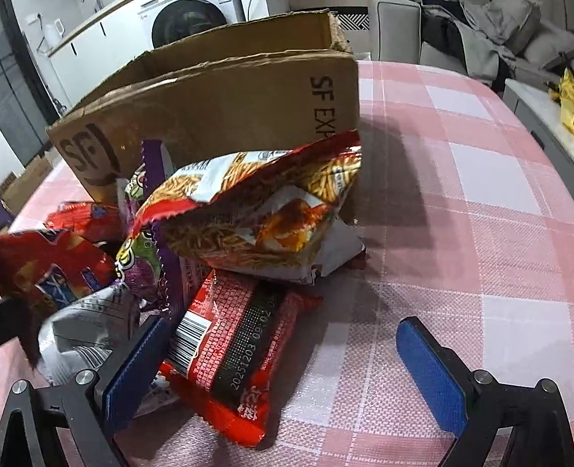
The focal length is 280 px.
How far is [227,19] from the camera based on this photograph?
1.254m

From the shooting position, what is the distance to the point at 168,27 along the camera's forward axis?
1339 mm

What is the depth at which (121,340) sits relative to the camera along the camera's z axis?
0.128 m

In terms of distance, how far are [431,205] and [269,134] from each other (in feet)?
0.457

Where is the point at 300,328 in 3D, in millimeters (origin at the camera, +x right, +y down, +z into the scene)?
(8, 54, 150)

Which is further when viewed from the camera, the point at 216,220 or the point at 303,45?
the point at 303,45

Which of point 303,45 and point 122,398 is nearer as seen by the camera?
point 122,398

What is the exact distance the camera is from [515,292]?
0.138 m

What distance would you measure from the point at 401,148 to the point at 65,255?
28.6 centimetres

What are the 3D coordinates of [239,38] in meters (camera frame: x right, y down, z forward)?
(-0.049, -0.205, 0.231)

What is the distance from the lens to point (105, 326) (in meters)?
0.121

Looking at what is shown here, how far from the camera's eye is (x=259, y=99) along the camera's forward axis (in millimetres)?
116

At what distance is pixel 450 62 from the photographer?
953 millimetres

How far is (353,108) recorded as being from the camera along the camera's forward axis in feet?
0.372

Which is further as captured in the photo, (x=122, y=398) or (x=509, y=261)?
(x=509, y=261)

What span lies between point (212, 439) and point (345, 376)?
80 millimetres

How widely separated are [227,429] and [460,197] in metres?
0.231
